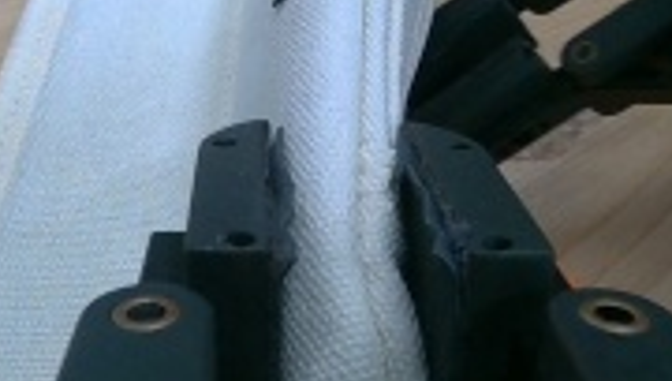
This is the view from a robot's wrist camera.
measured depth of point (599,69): 16.2 cm.
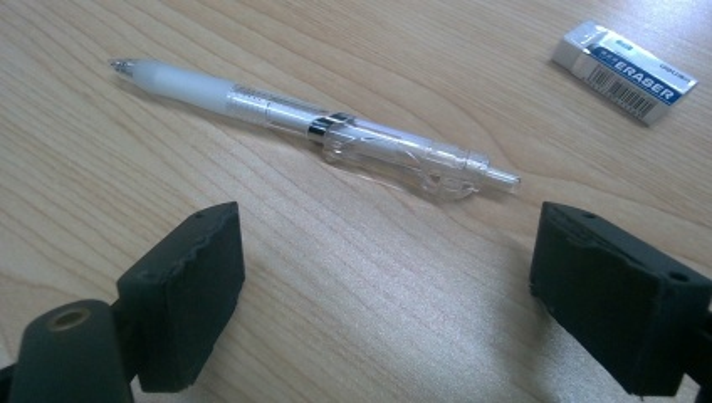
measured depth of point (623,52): 12.8 cm.
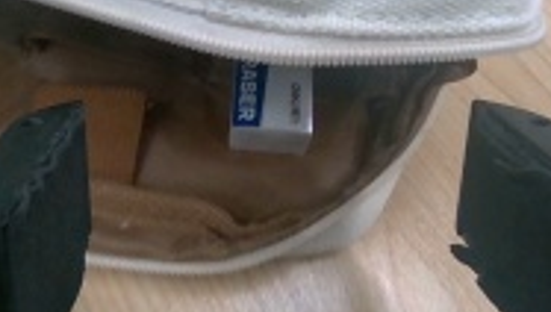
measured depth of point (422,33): 9.9 cm.
